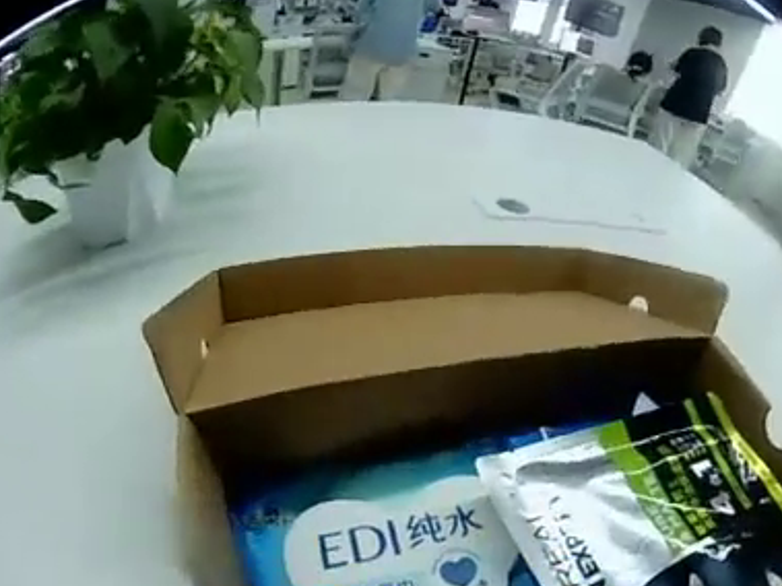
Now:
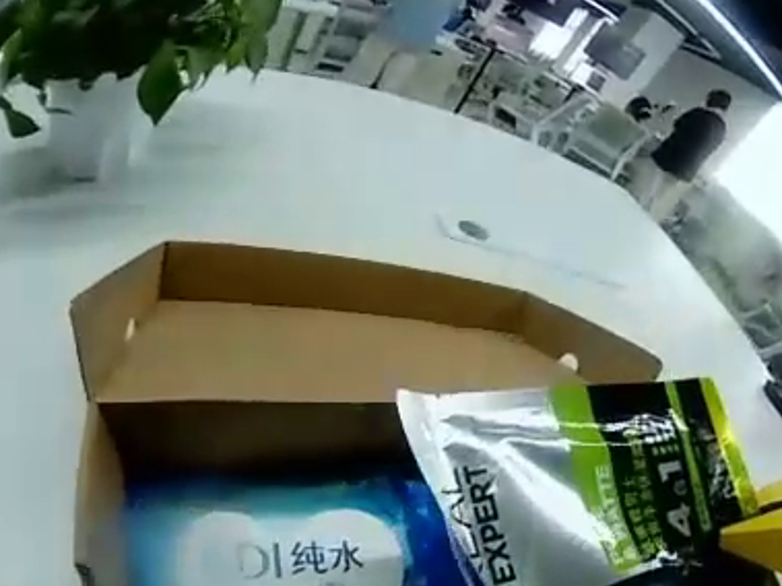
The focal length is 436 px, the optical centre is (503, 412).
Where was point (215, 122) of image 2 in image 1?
[231, 163]
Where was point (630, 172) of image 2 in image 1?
[645, 126]
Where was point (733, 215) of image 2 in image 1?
[755, 146]
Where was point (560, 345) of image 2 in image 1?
[627, 291]
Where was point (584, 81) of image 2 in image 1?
[574, 48]
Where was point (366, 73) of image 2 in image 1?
[361, 90]
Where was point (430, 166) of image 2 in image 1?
[453, 156]
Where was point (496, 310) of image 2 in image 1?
[555, 271]
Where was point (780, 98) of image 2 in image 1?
[767, 20]
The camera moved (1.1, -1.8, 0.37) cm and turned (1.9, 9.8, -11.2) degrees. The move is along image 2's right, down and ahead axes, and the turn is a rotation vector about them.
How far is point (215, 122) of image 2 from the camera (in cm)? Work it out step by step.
Match in image 1: (231, 163)
Lens distortion: too large to triangulate
Depth by eye ≈ 39.9 cm
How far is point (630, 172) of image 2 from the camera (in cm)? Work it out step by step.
Match in image 1: (645, 126)
Lens distortion: too large to triangulate
Depth by eye ≈ 319.0 cm
